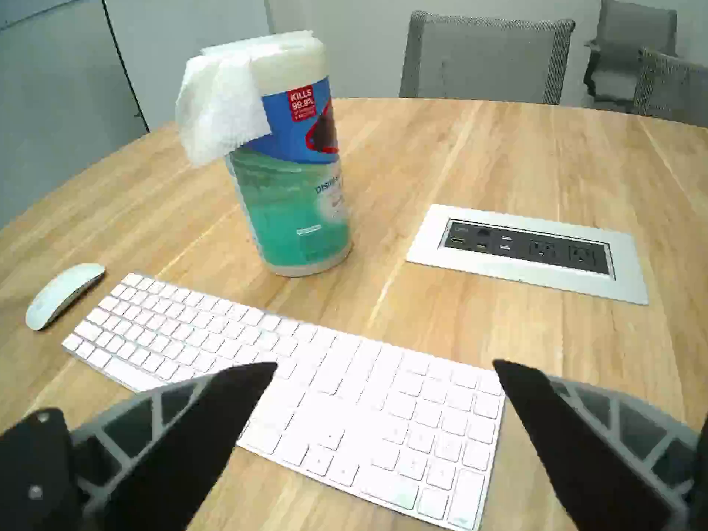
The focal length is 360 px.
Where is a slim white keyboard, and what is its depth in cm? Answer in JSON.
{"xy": [396, 427], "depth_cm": 24.5}
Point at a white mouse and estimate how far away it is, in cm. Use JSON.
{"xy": [67, 287], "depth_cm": 37.1}
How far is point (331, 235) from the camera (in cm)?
36.1
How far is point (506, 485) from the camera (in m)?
0.22
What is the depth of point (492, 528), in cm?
19.8
